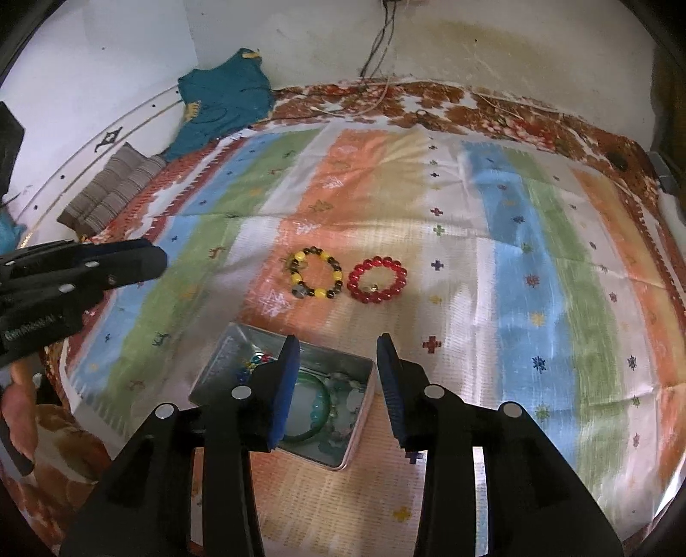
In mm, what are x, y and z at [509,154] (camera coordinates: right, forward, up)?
(419, 507, 315)

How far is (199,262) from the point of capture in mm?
376

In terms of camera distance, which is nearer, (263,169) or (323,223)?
(323,223)

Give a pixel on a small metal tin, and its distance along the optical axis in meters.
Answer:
(223, 355), 0.224 meters

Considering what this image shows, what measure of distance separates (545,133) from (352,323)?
863 mm

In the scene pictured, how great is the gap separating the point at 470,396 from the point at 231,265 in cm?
34.6

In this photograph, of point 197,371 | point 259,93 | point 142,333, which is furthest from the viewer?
point 259,93

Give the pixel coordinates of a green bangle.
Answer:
(319, 411)

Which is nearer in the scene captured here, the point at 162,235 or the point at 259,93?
the point at 162,235

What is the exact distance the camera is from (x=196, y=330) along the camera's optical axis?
29.2 centimetres

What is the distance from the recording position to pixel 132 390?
23.6cm

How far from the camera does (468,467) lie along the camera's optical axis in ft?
0.16

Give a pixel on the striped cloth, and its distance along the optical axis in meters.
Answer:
(514, 256), 0.317 meters

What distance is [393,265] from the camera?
334 millimetres

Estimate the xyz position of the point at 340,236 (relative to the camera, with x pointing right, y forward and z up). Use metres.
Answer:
(-0.003, 0.370, 0.062)

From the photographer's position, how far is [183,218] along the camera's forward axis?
0.46 metres

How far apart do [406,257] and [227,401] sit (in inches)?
11.97

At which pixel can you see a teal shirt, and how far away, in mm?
(218,100), 758 mm

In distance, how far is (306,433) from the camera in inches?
8.52

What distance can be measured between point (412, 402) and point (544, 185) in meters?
0.60

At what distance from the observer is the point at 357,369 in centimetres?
21.3
